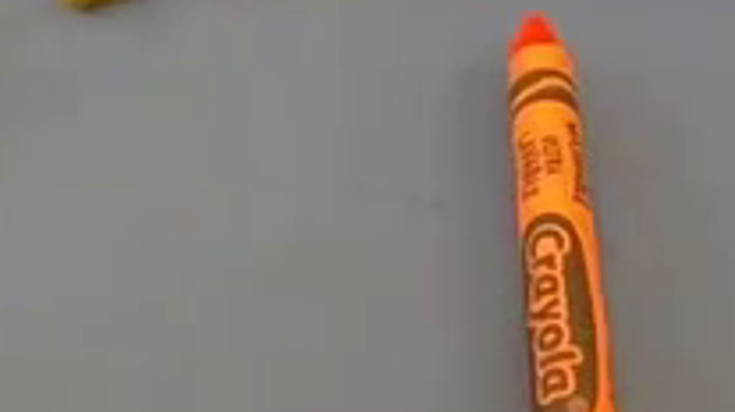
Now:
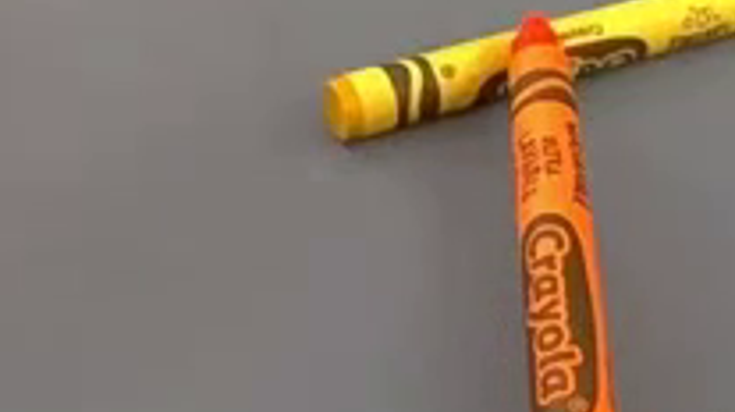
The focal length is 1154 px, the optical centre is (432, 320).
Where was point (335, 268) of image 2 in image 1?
[62, 155]
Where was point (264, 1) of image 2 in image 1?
out of view
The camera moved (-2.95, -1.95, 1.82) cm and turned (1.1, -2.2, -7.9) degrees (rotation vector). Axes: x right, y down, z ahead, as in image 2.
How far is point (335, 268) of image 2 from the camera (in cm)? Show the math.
In image 1: (62, 155)
Lens distortion: small
Without the rotation = (62, 155) rotated by (-1.1, 2.2, 7.9) degrees = (135, 134)
Shift in x = 135 − 335 = -200 px
Pixels from centre = 135 − 432 = -297 px
Depth = (focal length × move right − pixels from centre × move ahead) / shift = (1154 × (-2.95) − (-297) × 1.82) / (-200) = (-3404.3 − (-540.54)) / (-200) = -2863.76 / (-200) = 14.3 cm
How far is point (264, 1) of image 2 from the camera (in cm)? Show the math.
In image 1: out of view, so can't triangulate
Depth ≈ 18.0 cm
